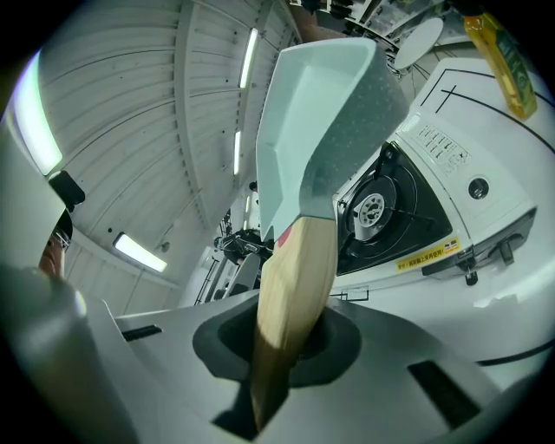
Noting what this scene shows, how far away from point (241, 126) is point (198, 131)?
5.832 feet

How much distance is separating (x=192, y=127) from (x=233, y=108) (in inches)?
62.11

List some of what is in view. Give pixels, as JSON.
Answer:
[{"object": "handle", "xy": [290, 303]}, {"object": "burner", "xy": [372, 205]}, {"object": "pan", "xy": [321, 114]}]

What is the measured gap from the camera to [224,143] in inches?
125.37

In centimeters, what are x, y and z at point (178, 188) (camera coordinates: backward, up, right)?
(-223.3, 68.3, -206.0)

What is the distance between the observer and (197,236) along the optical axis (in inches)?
145.40

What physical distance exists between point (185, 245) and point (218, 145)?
113.19 inches

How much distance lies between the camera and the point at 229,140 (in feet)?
11.08

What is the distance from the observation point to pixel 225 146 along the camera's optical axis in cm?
331.4

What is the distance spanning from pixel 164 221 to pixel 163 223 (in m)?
0.04

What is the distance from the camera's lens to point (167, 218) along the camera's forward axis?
86.66 inches

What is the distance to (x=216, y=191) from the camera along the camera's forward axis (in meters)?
3.93

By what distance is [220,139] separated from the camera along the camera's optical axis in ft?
9.65

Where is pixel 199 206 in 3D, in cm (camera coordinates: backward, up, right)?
(-320.5, 41.4, -217.6)

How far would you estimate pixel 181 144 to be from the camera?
5.861ft
